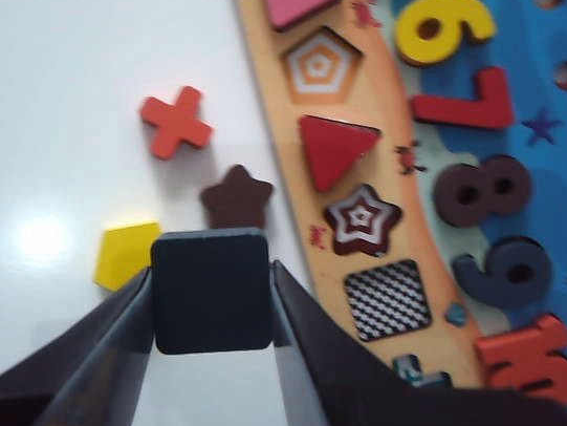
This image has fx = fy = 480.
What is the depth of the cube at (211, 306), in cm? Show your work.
Real size ≈ 2.8 cm
Edge pixels: (207, 230), (214, 352)
Size in the image = √((214 − 207)² + (352 − 230)²) = 122 px
Distance from the camera = focal length × real size ÷ size in the image = 480 × 2.8 ÷ 122 = 11.0 cm
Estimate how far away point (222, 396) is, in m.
0.24
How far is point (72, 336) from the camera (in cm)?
7.8
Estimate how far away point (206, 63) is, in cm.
23.6
